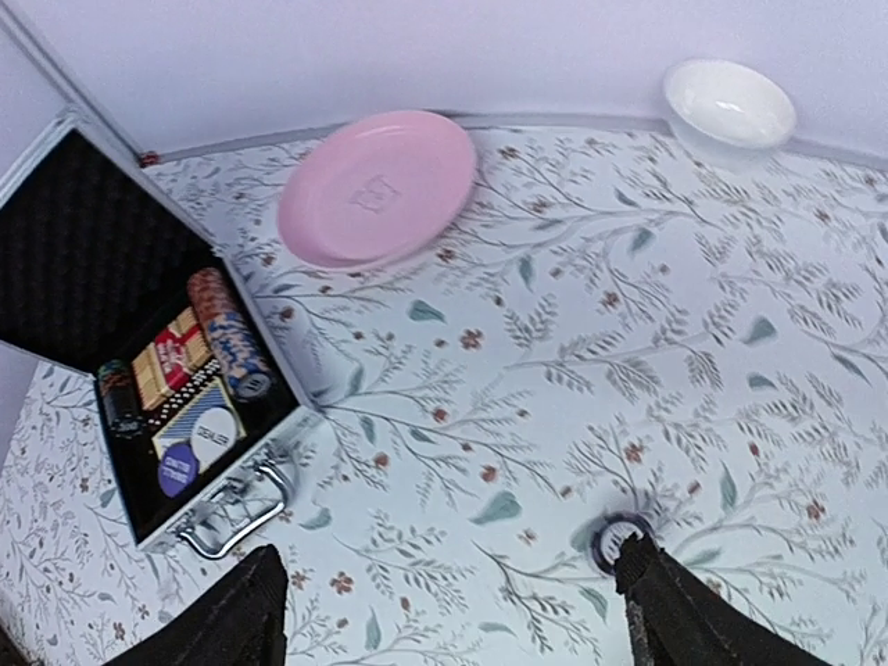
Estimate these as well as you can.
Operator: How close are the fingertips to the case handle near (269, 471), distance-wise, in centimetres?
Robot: Roughly 26.6 centimetres.
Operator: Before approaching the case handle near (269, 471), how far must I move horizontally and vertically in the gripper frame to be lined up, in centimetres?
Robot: Shift 12.9 centimetres to the left and 14.2 centimetres down.
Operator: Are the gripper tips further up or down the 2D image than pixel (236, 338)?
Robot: The gripper tips are further down in the 2D image.
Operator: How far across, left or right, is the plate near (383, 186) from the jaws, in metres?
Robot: Close to 0.059 metres to the left.
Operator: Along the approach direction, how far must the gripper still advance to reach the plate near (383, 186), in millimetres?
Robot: Roughly 393 millimetres.
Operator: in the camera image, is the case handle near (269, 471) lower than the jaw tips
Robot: No.
